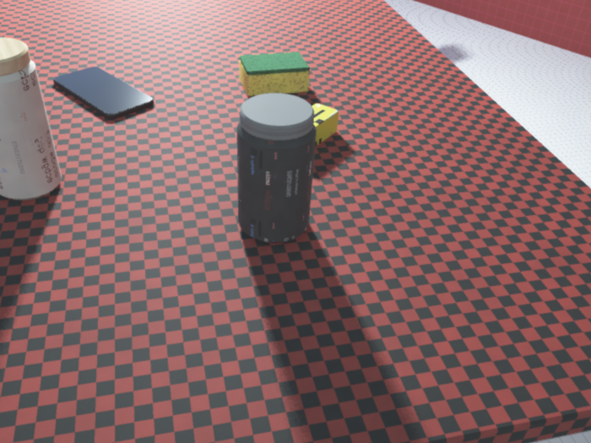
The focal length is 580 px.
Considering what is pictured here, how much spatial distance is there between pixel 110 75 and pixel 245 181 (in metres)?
0.42

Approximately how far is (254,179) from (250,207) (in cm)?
3.5

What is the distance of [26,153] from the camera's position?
22.98 inches

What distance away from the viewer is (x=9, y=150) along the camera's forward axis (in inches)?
22.63

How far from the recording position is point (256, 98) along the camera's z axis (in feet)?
1.78

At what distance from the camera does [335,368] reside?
1.518ft

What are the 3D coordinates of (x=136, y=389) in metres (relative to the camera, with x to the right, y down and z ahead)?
(-0.120, 0.127, 0.438)

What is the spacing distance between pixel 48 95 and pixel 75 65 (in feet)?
0.35

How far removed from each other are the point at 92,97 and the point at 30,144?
0.23m

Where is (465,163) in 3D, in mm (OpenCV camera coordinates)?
(210, -72, 723)

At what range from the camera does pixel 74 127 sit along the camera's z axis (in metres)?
0.74

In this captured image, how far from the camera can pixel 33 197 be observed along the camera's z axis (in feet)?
2.01

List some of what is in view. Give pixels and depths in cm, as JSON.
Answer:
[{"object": "sponge", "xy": [273, 73], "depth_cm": 82.9}, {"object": "jar", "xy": [9, 116], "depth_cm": 55.5}, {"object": "phone", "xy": [103, 92], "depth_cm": 81.0}]

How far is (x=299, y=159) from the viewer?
0.53m

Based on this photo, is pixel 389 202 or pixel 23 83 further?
pixel 389 202

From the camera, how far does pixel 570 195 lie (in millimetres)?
678

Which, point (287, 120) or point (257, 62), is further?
point (257, 62)

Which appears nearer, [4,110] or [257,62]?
[4,110]
